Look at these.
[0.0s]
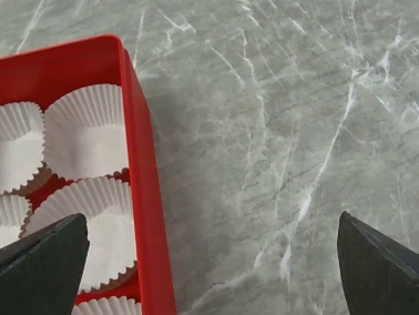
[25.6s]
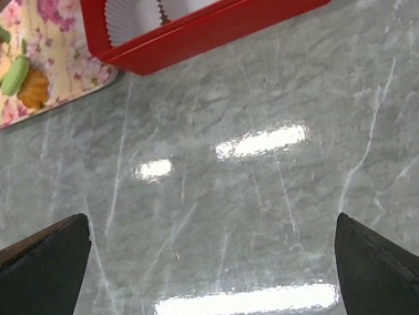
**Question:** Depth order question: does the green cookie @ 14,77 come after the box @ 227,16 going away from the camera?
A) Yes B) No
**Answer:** A

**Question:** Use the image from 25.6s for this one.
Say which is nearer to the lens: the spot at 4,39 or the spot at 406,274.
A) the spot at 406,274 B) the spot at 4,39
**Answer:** A

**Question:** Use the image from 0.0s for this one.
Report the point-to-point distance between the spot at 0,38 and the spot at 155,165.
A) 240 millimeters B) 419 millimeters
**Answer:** A

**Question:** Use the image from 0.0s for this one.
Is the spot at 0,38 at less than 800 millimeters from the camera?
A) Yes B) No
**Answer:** A

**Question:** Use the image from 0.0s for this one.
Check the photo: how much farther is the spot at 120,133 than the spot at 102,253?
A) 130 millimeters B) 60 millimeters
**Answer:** B

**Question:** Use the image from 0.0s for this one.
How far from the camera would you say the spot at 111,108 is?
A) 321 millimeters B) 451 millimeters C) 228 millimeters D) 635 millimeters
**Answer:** A

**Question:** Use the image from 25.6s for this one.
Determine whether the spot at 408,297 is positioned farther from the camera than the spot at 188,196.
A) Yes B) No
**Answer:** B

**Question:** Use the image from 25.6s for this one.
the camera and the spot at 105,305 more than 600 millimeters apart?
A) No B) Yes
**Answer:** A

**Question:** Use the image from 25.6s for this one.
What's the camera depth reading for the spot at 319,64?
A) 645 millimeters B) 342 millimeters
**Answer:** B

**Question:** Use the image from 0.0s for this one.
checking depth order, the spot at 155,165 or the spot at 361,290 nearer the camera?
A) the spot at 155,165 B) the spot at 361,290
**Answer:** B

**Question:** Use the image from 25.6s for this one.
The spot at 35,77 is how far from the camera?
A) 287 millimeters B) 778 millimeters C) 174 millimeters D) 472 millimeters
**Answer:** D

